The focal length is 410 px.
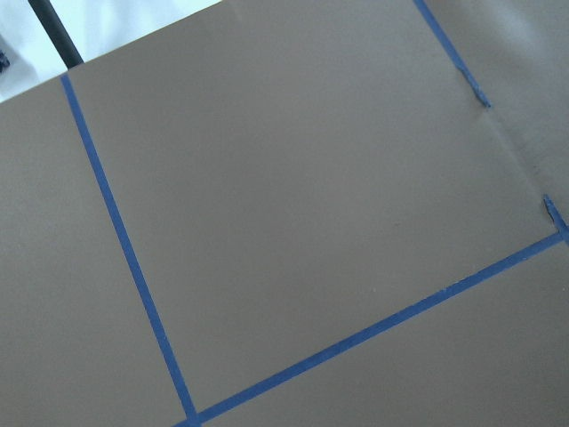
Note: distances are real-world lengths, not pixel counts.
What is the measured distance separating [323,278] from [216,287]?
0.111 m

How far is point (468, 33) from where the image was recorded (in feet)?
1.590

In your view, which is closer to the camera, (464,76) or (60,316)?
(60,316)

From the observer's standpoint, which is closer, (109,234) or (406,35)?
(109,234)

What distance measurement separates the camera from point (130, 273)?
44.0cm

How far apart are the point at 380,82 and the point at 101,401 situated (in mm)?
451

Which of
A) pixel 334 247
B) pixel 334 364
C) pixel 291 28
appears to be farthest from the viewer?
pixel 291 28

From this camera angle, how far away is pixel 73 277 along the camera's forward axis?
1.455ft

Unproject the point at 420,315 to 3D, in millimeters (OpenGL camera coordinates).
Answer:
(134, -98, -408)

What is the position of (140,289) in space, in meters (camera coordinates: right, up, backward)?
(-0.152, -0.077, -0.434)

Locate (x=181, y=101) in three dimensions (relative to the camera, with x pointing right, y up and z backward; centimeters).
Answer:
(-12.1, 13.4, -48.7)

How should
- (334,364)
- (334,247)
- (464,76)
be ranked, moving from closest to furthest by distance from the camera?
(334,364) < (334,247) < (464,76)

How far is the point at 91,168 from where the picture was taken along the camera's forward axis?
18.65 inches

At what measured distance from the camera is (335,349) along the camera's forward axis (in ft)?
1.329

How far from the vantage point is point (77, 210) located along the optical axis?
18.19 inches

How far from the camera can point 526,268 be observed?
1.350ft

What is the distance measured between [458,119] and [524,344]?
0.242m

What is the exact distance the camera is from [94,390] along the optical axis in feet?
1.351

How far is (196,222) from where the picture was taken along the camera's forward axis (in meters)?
0.449

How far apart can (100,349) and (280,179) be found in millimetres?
256

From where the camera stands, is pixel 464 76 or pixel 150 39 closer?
pixel 464 76

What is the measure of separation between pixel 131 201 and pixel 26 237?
0.404 feet

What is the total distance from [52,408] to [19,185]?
247 mm
